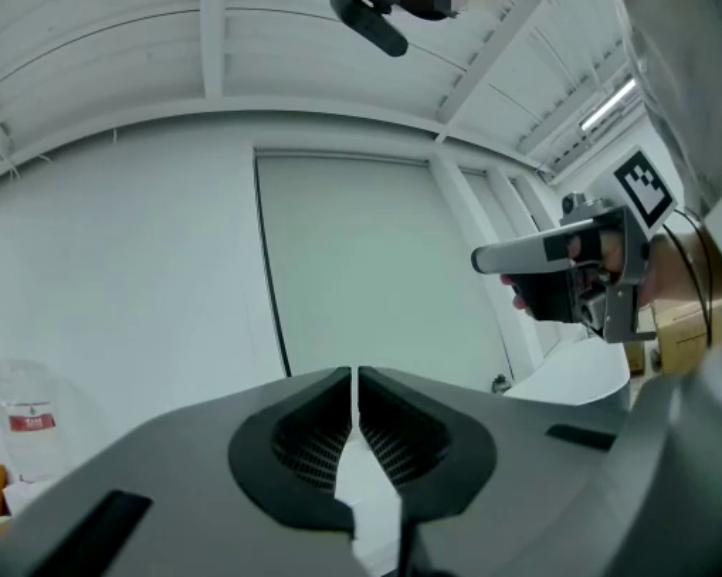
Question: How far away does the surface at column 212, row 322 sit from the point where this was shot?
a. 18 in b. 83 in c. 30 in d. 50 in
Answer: c. 30 in

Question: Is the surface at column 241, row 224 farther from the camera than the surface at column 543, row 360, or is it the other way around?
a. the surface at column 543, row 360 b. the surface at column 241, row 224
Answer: a. the surface at column 543, row 360

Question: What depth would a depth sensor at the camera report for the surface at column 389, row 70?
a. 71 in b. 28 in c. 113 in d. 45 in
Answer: d. 45 in

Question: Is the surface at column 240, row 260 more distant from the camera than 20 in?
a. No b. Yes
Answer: b. Yes

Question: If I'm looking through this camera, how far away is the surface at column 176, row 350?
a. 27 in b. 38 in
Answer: a. 27 in

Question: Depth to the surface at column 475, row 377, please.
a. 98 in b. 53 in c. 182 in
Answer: b. 53 in

